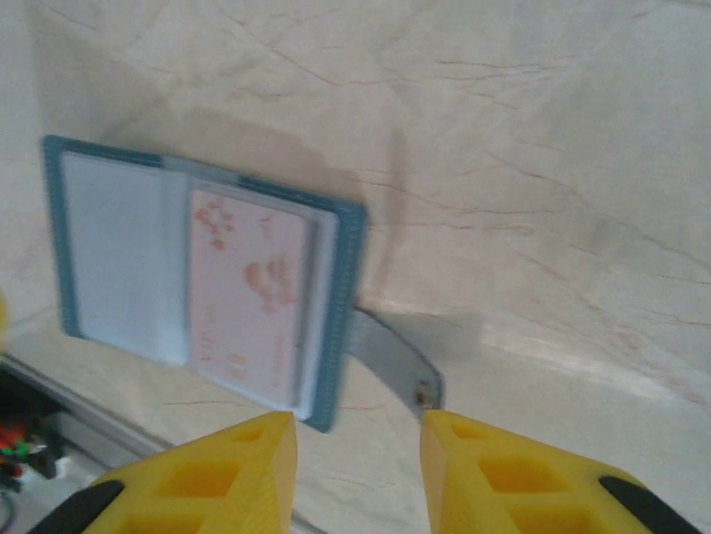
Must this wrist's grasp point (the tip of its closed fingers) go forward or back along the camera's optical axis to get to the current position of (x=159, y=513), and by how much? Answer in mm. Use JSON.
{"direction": "back", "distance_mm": 36}

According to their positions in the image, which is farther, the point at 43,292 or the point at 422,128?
the point at 43,292

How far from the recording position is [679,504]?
0.458ft

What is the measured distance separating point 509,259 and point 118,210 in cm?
16.7

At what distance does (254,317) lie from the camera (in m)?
0.187

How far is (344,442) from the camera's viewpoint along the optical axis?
0.196 meters

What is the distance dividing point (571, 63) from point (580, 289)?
66 mm

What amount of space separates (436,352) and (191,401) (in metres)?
0.146

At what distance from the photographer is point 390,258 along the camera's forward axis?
16.1cm

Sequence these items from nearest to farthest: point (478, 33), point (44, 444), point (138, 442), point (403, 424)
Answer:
point (478, 33)
point (403, 424)
point (138, 442)
point (44, 444)

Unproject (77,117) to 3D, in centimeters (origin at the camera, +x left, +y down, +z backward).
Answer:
(13.7, -7.6, -21.6)

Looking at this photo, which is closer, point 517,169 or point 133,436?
point 517,169

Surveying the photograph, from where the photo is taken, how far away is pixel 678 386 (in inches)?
5.14

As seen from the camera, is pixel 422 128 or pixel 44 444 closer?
pixel 422 128

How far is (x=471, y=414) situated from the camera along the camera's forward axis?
16.4 centimetres

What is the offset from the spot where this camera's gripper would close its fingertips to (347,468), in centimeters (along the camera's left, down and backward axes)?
(0.3, 5.7, -10.7)

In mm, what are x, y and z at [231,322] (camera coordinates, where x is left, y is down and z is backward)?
(52, 24, -193)

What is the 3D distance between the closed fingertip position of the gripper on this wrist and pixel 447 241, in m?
0.079

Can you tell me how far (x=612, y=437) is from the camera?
143 millimetres

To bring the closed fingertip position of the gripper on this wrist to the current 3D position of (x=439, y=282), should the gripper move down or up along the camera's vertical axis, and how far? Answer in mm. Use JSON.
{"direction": "up", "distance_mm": 30}

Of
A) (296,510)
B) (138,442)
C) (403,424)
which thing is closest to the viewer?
(403,424)

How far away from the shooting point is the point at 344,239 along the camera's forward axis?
0.162 m

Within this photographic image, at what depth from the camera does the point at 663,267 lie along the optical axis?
0.407 ft

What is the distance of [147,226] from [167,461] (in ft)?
0.478

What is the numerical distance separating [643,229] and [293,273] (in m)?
0.117

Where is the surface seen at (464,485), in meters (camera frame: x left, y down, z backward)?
(-0.016, 0.030, -0.061)

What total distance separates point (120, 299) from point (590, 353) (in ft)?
0.665
